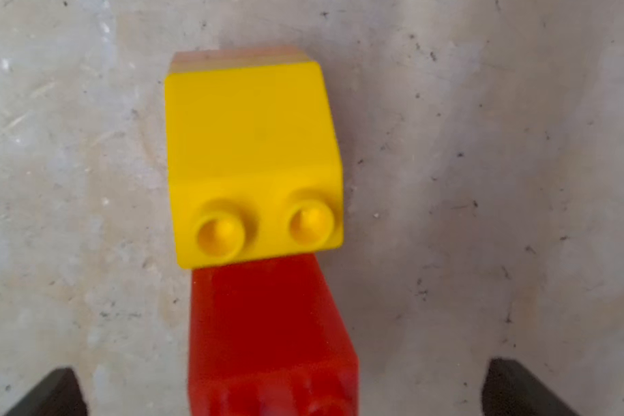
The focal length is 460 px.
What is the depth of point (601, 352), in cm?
21.0
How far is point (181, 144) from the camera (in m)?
0.08
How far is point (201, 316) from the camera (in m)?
0.10
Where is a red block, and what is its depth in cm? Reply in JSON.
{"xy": [273, 358], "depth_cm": 8.5}
